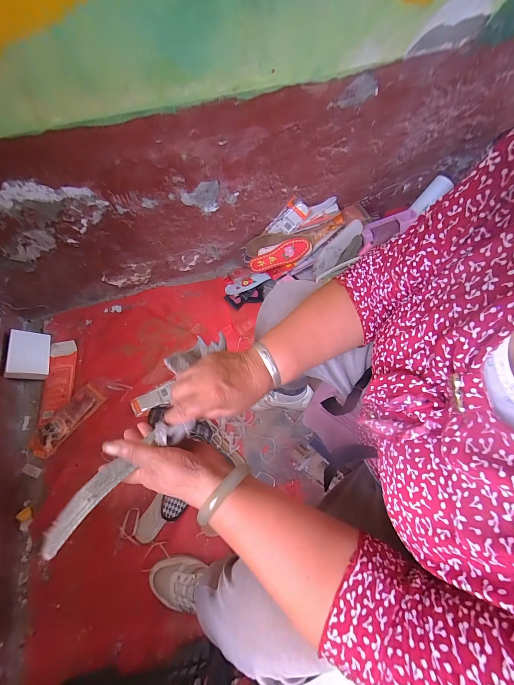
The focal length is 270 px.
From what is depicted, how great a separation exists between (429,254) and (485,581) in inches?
10.01

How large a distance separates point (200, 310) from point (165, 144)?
19.07 inches

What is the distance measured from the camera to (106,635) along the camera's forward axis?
0.575m

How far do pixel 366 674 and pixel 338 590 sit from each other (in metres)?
0.049

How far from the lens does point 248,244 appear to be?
3.368 feet

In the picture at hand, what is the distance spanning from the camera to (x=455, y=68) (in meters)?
0.764

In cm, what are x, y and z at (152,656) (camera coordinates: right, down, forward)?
(-21.7, 65.3, 55.0)

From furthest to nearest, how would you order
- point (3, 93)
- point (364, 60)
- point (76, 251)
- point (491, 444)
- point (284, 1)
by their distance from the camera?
point (76, 251) > point (364, 60) > point (284, 1) > point (3, 93) > point (491, 444)

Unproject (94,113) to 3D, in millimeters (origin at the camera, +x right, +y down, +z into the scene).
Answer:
(-348, -491, 584)

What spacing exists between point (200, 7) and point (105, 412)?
95.8 cm

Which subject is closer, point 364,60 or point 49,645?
point 49,645

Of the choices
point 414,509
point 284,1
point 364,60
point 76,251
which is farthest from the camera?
point 76,251

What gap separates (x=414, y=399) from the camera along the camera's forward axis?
232mm

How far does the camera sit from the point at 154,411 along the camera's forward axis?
0.801 metres

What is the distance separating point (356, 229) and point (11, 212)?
101.8 cm

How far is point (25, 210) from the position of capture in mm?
690

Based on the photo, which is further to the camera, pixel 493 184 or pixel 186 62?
pixel 186 62

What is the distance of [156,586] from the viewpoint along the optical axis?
0.593 meters

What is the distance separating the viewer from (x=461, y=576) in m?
0.195

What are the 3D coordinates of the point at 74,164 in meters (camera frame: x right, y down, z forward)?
(-0.435, -0.424, 0.648)

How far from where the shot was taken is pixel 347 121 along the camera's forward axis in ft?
2.568

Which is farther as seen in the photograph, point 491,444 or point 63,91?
point 63,91

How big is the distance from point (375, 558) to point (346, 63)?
0.976m
